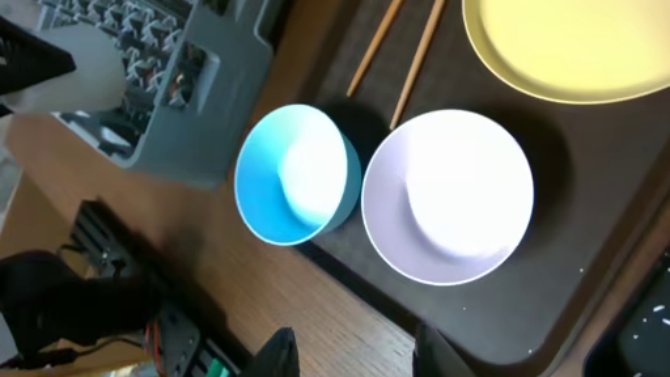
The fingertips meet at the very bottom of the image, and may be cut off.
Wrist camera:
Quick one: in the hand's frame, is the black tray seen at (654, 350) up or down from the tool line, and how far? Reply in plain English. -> In the gripper's frame, the vertical correction needed to align with the black tray seen at (654, 350) is 0.114 m down.
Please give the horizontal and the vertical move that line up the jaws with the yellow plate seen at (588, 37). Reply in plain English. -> Slide 0.164 m to the right and 0.057 m up.
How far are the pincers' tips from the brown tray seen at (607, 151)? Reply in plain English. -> About 0.261 m straight-line.
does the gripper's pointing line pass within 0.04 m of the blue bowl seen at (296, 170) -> no
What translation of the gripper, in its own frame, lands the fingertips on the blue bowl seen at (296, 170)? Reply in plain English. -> In the gripper's frame, the offset from the fingertips to the blue bowl seen at (296, 170) is 0.051 m to the left, 0.067 m down and 0.313 m forward.
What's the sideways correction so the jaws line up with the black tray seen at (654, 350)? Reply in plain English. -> Maybe 0.186 m to the right.
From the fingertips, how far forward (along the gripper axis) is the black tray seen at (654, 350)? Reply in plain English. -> About 0.126 m.
